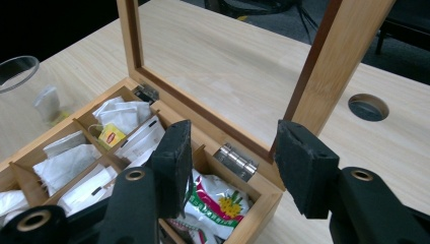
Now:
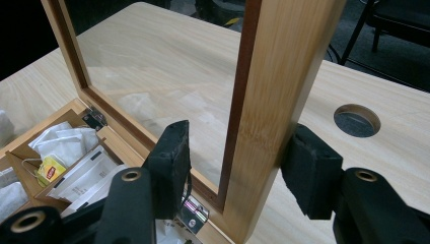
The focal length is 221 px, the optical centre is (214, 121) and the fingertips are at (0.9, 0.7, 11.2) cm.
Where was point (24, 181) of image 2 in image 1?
[94, 142]
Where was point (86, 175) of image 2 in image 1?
[144, 140]
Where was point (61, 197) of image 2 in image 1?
[123, 157]
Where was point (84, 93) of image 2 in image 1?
[138, 72]
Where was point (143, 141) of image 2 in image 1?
[197, 110]
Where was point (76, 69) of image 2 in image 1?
[134, 51]
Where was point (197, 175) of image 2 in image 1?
[248, 136]
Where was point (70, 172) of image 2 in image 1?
[132, 136]
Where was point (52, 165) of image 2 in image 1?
[112, 131]
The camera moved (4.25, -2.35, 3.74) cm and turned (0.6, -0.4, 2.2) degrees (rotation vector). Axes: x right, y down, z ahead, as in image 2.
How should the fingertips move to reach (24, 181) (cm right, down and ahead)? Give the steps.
In image 1: (94, 142)
Lens distortion: small
Corrected for the turn = (94, 142) rotated by (-0.6, 0.4, -2.2) degrees = (97, 149)
Shift in x = 97 - 24 = 73 px
Pixels from centre = 97 - 214 = -117 px
Depth = (focal length * move right - pixels from centre * move ahead) / shift = (221 * 4.25 - (-117) * 3.74) / 73 = (939.25 - (-437.58)) / 73 = 1376.83 / 73 = 18.9 cm
Right of the camera: about -16.4 cm
Down from the camera: about 5.2 cm
Offset = (right, down, depth) - fingertips = (-16.4, 5.2, 18.9) - (0.9, 0.7, 11.2) = (-17.3, 4.5, 7.7) cm
Between the fingers? no
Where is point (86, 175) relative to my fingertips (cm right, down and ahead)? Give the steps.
In image 1: (144, 140)
Lens distortion: small
Corrected for the turn = (144, 140) rotated by (-0.6, 0.4, -2.2) degrees = (146, 145)
Shift in x = 146 - 86 = 60 px
Pixels from centre = 146 - 214 = -68 px
Depth = (focal length * move right - pixels from centre * move ahead) / shift = (221 * 4.25 - (-68) * 3.74) / 60 = (939.25 - (-254.32)) / 60 = 1193.57 / 60 = 19.9 cm
Right of the camera = (x - centre x) * depth / focal length = (86 - 214) * 19.9 / 221 = -11.5 cm
Down from the camera = (y - centre y) * depth / focal length = (175 - 121) * 19.9 / 221 = 4.9 cm
Offset = (right, down, depth) - fingertips = (-11.5, 4.9, 19.9) - (0.9, 0.7, 11.2) = (-12.4, 4.2, 8.7) cm
Between the fingers? no
